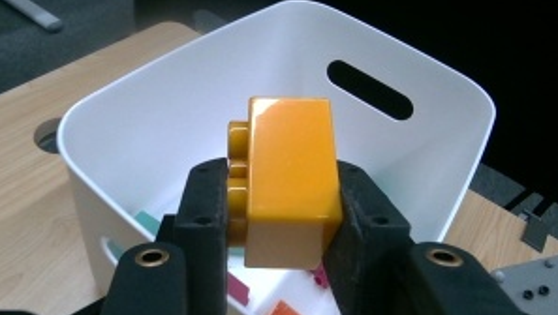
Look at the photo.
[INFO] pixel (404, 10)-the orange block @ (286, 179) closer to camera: The orange block @ (286, 179).
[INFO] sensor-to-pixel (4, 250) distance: 0.279 metres.
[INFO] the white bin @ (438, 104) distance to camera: 0.334 metres.
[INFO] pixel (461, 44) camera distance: 1.151 metres.
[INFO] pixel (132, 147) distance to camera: 0.255 metres.
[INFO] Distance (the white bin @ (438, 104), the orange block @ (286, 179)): 0.273 metres.
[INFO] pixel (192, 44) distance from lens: 0.257 metres.
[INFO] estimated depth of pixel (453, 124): 0.332 metres.
